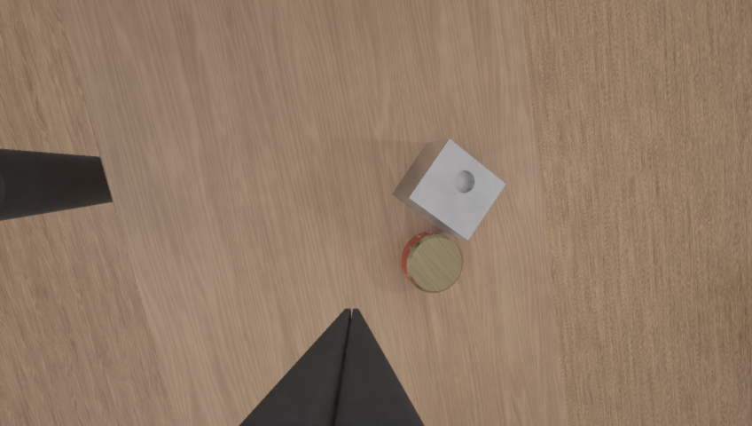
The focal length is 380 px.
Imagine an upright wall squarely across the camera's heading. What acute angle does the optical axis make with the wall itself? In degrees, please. 14°.
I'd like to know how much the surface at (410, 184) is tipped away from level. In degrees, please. 90°.
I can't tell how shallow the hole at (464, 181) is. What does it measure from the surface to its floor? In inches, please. 0.5 inches.
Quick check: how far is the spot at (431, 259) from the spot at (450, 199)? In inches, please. 3.9 inches.
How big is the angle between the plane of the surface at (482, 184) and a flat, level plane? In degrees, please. 0°.
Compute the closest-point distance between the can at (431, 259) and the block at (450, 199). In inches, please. 0.2 inches.
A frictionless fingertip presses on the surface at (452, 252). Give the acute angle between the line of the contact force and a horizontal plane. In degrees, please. 90°.
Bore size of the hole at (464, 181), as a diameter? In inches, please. 1.1 inches.
